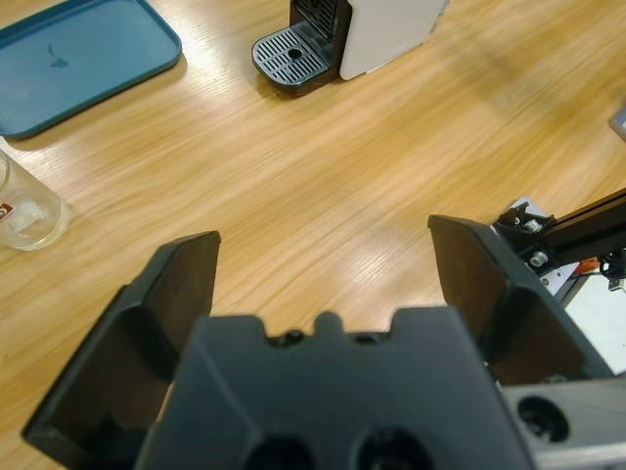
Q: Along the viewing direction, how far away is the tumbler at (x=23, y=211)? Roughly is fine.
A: The camera is 24 cm from the tumbler at (x=23, y=211).
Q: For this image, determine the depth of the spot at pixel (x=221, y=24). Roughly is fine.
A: About 40 cm.
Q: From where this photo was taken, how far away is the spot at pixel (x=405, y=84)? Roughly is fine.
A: Approximately 42 cm.
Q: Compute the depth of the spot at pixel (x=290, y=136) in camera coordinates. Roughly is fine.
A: Around 37 cm.
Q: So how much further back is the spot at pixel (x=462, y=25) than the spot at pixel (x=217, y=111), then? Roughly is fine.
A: 12 cm.
